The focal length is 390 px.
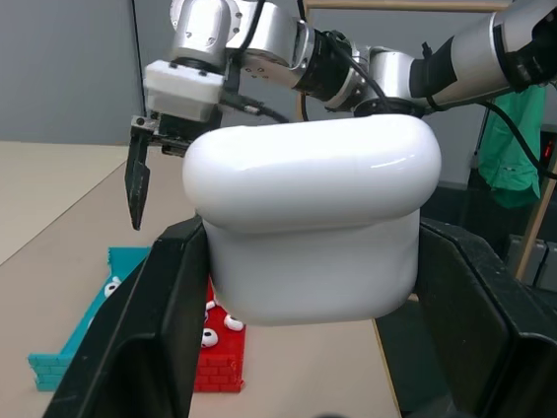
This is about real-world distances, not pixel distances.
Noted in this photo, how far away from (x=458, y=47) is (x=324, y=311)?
33.5 centimetres

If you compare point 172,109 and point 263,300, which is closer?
point 263,300

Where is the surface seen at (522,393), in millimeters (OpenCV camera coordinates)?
(39, 30, 62)

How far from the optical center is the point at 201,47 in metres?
0.293

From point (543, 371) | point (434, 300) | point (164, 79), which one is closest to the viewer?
point (543, 371)

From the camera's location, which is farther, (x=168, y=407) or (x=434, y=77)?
(x=434, y=77)

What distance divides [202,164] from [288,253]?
0.028 metres

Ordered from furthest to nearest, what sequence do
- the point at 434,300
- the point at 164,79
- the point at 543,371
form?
the point at 164,79 → the point at 434,300 → the point at 543,371

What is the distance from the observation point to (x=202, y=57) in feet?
0.964

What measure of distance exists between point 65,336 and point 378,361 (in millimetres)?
229

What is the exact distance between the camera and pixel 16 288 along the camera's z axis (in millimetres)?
337

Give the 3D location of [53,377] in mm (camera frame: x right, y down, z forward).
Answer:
(-143, 108, 243)

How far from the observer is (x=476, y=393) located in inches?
2.62

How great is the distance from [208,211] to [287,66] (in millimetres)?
297

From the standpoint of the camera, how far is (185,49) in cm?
29.1

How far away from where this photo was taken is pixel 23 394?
0.238 m

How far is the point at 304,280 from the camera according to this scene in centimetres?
8.9

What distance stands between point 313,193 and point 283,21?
0.997ft

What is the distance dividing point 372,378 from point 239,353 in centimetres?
9.3

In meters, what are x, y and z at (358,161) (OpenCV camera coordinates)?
(0.015, -0.009, 0.073)

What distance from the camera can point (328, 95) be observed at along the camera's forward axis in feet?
1.273

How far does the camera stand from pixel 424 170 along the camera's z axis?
7.4 centimetres

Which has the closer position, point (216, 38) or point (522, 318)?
point (522, 318)
